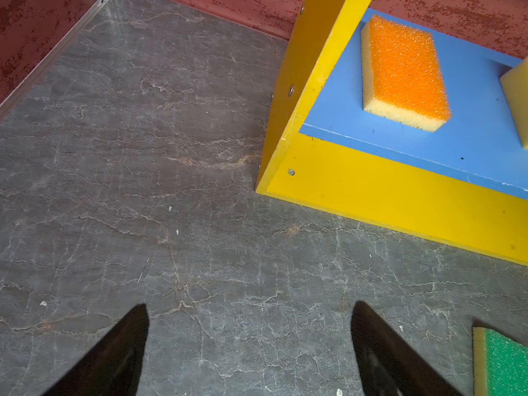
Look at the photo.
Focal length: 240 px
The blue board at (472, 151) never gets reached by a sideways scan starting at the image centre if the scan goes which way, left or right? left
If a hand at the photo's centre retreats from the blue board at (472, 151), does it go left or right? left
Suppose a fan blew on the orange-topped sponge from the side that faces away from the centre of the picture. Which way would it get pushed, right or left? left
